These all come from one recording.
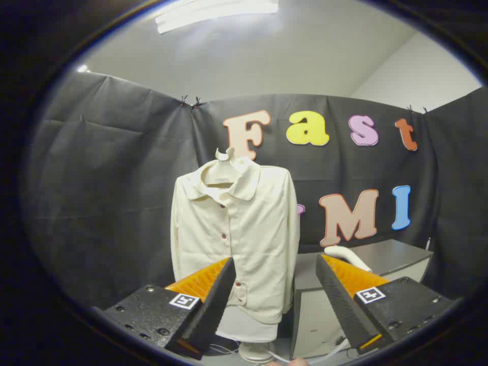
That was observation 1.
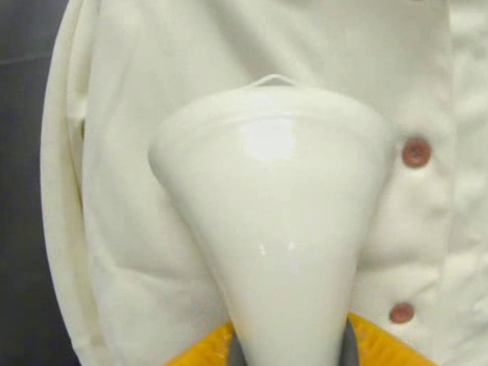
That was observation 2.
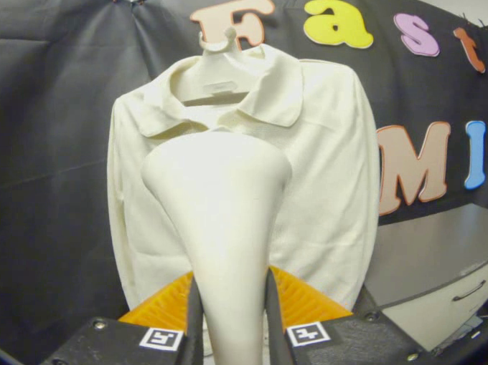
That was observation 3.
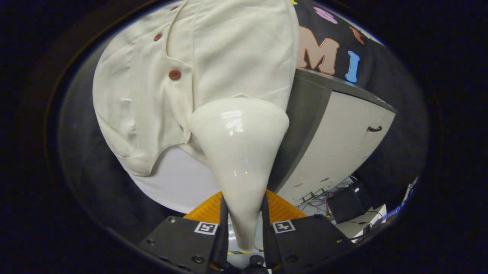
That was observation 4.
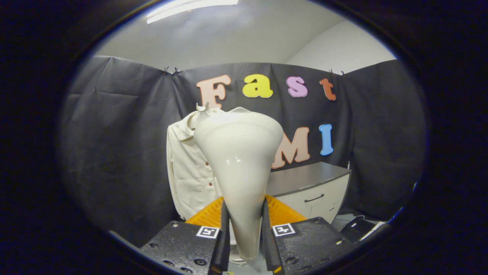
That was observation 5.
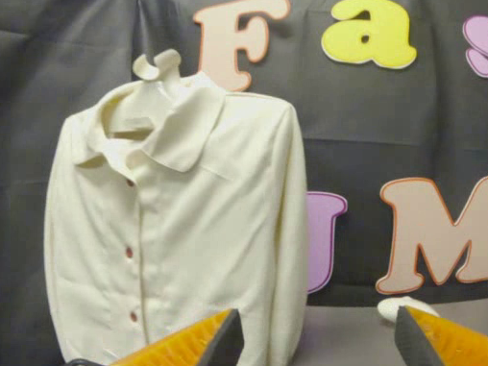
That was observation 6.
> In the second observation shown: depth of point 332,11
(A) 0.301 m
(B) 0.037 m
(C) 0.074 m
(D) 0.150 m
D
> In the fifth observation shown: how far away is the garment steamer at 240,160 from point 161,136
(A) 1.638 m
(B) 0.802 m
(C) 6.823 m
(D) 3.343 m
B
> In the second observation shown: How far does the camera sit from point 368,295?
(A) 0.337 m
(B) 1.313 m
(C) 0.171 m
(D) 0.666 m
C
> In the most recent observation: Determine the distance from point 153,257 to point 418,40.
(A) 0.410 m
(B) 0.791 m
B
